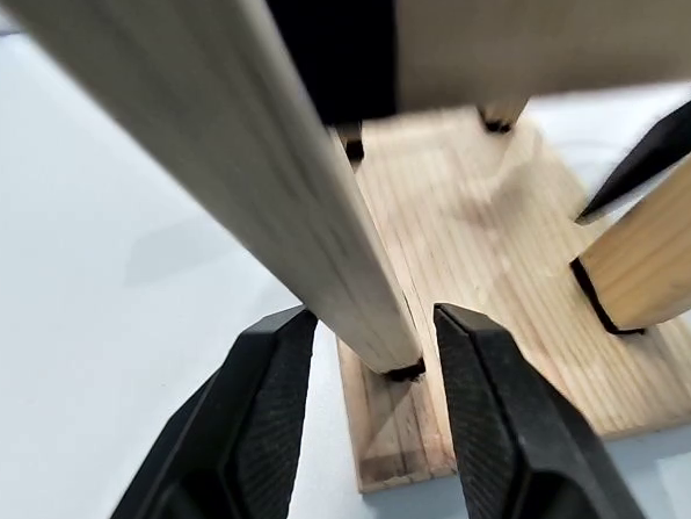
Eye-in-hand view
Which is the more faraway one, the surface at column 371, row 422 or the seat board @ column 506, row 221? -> The seat board @ column 506, row 221 is the more distant one.
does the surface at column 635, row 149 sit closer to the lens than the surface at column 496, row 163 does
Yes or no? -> Yes.
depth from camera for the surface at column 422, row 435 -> That's 0.130 meters.
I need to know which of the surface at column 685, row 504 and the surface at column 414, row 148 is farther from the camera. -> The surface at column 414, row 148, by depth.
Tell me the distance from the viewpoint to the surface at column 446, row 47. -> Looks like 0.047 meters.
